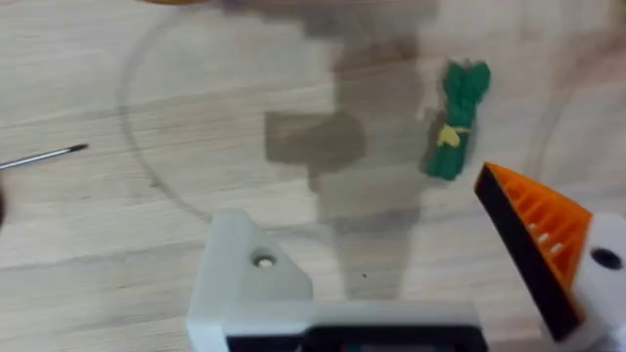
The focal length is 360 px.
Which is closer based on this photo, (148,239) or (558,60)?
(558,60)

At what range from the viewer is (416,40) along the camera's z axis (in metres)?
0.30

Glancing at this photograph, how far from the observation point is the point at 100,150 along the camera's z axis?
12.98 inches

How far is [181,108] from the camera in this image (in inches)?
12.61

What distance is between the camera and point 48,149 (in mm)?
331

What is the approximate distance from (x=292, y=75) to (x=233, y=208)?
13.6 cm

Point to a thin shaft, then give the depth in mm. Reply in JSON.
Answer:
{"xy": [44, 156], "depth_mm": 332}

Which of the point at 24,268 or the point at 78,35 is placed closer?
the point at 78,35

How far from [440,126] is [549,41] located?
112 mm

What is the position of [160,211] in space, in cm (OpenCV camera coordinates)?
(-14.4, 3.1, 34.2)

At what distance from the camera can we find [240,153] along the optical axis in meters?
0.33

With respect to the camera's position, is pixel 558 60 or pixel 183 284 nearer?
pixel 558 60

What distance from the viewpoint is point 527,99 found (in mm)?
313

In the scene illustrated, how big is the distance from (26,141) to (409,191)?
14.15 inches

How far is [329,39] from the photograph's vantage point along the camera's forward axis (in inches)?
12.04

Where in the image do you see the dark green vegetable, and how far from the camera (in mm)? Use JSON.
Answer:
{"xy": [455, 122], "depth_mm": 308}

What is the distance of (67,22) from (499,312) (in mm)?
492

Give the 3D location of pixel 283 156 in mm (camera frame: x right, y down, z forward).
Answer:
(-25, -21, 329)

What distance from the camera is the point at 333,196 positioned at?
0.34 m
